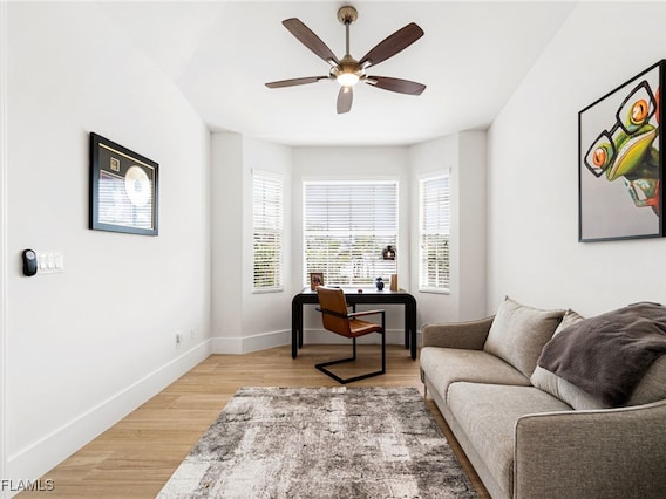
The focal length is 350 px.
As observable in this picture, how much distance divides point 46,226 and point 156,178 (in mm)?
1169

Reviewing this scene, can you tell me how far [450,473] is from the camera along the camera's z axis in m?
1.89

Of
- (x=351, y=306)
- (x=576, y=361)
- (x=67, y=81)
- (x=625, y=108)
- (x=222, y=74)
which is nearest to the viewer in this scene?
(x=576, y=361)

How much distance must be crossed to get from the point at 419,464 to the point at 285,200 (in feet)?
11.7

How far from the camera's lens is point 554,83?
254 centimetres

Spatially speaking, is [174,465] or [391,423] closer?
[174,465]

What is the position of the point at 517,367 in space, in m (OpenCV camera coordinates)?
(1.22, 0.78, 2.28)

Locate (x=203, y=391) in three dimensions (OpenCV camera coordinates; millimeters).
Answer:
(-1119, 1239, 3135)

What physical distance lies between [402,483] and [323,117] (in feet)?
11.1

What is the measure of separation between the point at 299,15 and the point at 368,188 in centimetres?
262

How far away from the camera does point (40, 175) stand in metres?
1.98

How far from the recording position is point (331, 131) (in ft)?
14.0

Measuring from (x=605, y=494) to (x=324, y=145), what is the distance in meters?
4.39

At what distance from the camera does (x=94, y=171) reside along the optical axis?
2.35 m

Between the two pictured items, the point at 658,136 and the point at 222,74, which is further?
the point at 222,74

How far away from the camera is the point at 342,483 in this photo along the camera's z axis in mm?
1840

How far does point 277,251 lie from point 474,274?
2512 millimetres

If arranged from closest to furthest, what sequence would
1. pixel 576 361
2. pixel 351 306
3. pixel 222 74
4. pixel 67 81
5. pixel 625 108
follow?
pixel 576 361 < pixel 625 108 < pixel 67 81 < pixel 222 74 < pixel 351 306

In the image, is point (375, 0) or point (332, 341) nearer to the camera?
point (375, 0)

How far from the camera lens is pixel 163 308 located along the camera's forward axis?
3238 mm

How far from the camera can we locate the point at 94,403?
2.38 meters

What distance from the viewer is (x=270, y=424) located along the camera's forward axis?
249 centimetres

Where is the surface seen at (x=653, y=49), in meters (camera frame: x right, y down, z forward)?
(1.56, -0.97, 1.65)
